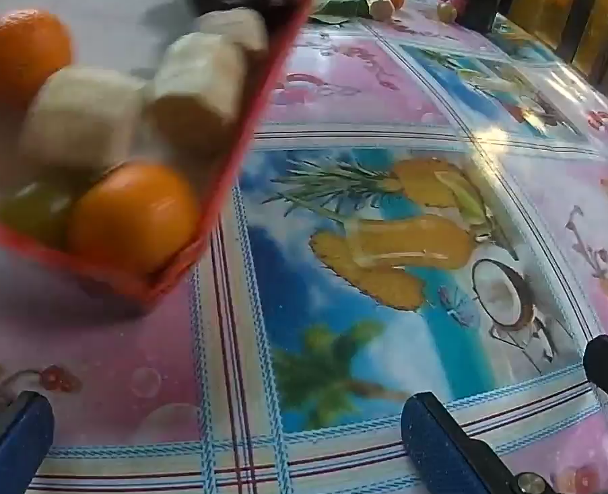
- Ranking the spot at (x=468, y=441) and the spot at (x=314, y=33) by distance from the camera, which comes out farther?
- the spot at (x=314, y=33)
- How far off is the spot at (x=261, y=262) from whoever took this picture?
- 14.5cm
- Looking at this photo, what's the depth of the spot at (x=54, y=310)?
- 11.9cm
- How far does the spot at (x=483, y=39) lie from the point of view of this shot?
- 38.1cm
- In this image, is the spot at (x=475, y=54) over 60cm away from the camera?
- no
- How far does the camera sit from the spot at (x=85, y=483)?
- 8.7cm
